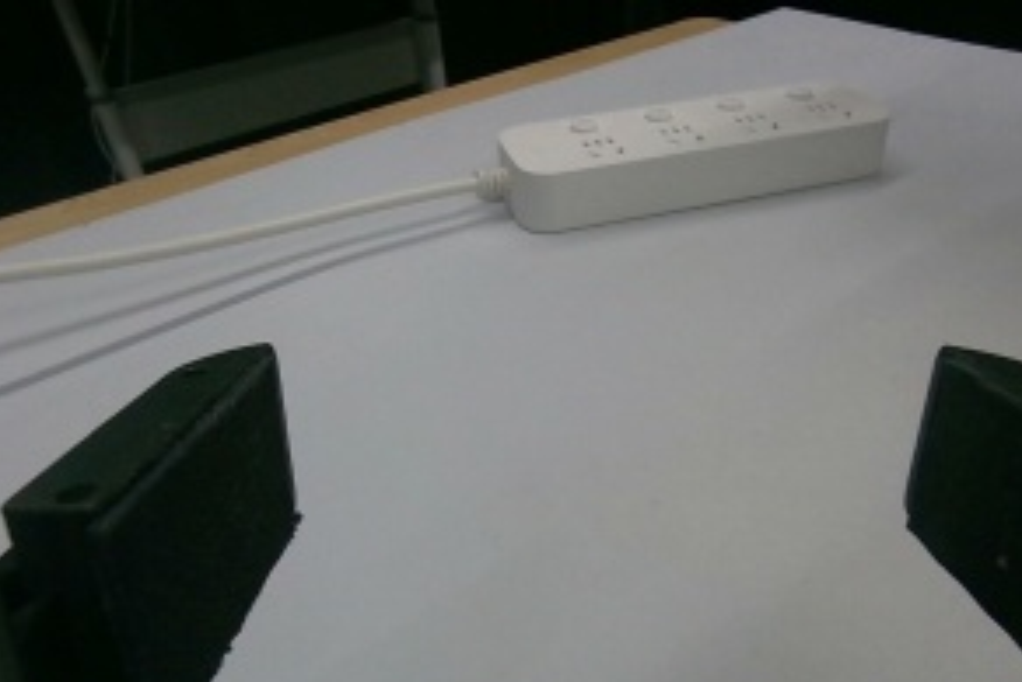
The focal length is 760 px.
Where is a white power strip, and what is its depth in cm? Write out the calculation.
Position in the image: (642, 162)
Endpoints: (512, 183), (885, 120)
Size in the image = sqrt((885 - 512)^2 + (183 - 120)^2) = 378 px
Actual size ≈ 19.4 cm
Distance = focal length * actual size / size in the image = 760 * 19.4 / 378 = 39.0 cm
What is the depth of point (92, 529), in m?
0.065
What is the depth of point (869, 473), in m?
0.242
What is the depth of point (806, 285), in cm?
33.1
